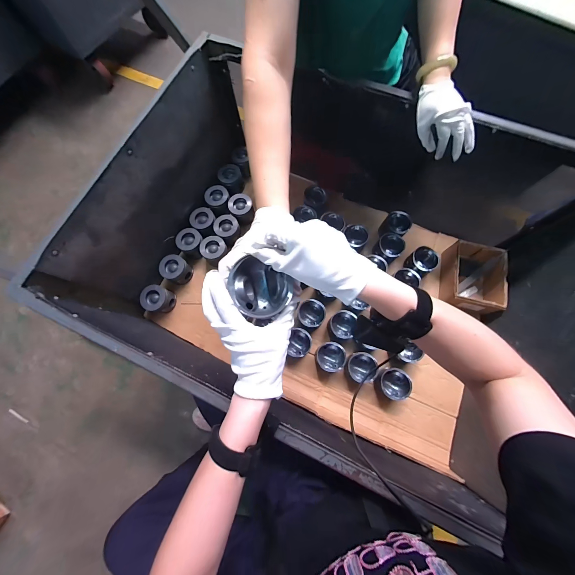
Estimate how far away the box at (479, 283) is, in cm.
80.5
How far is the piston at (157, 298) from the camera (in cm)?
83.8
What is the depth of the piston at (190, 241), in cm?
88.9
